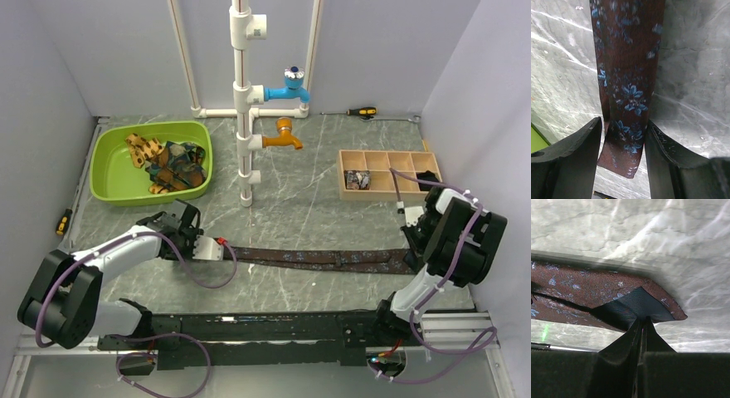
Quick one: depth of pixel (653, 226)? Roughly is fine. Tell me briefly. 8cm.
Looking at this photo, is pixel (638, 295) or pixel (691, 254) farther from where the picture was taken? Tell me briefly. Probably pixel (638, 295).
What is the true 3D distance from pixel (628, 303) to pixel (645, 242)? Roughly is fine. Tell me briefly. Estimated: 5cm.
At what distance from the camera does pixel (628, 303) appear? Roughly is fine. Tell me briefly. 12cm from the camera.
